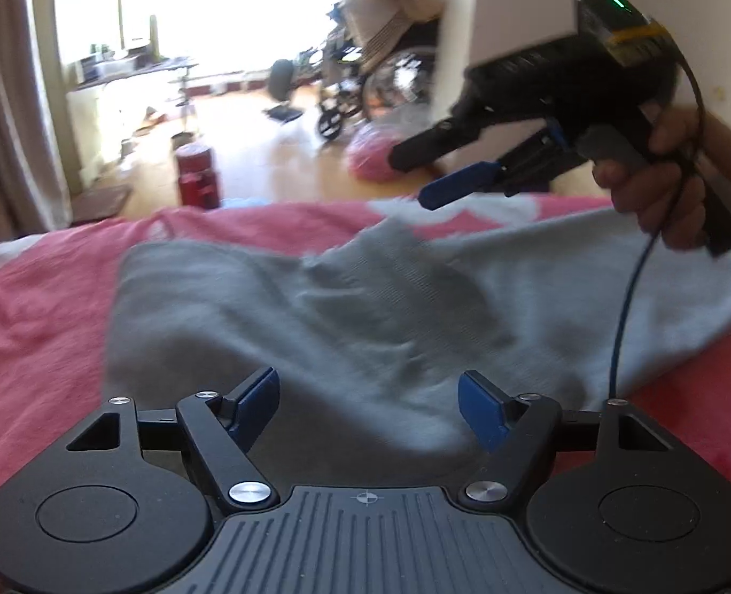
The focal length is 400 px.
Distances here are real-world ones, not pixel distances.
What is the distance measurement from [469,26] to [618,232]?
42.92 inches

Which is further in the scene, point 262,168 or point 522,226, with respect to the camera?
point 262,168

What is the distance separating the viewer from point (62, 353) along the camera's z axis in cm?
23.3

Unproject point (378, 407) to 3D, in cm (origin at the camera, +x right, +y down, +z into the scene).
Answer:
(0.7, 5.7, 20.2)

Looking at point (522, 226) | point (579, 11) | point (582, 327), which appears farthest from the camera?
point (522, 226)

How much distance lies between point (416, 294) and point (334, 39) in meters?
1.65

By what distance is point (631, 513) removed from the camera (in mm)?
49

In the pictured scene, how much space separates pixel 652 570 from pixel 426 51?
1.68m

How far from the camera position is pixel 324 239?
0.34 m

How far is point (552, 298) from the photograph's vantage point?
289mm

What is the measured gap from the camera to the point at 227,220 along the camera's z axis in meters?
0.36

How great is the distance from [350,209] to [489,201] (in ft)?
0.51

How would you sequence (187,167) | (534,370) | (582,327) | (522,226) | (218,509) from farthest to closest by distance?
(187,167) > (522,226) > (582,327) > (534,370) > (218,509)

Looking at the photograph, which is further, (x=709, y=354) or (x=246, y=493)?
(x=709, y=354)

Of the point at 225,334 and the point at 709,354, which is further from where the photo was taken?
the point at 709,354

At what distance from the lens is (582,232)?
0.34 m

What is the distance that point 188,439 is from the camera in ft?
0.27

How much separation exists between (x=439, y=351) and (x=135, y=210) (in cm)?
144.4

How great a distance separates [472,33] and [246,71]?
1961mm

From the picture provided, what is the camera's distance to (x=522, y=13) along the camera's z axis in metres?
1.02

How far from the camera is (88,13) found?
1.14 meters

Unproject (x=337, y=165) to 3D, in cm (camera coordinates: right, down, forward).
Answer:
(-11.9, -55.2, 162.4)

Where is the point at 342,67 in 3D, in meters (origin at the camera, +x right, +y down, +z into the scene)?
(-0.103, -1.009, 1.564)
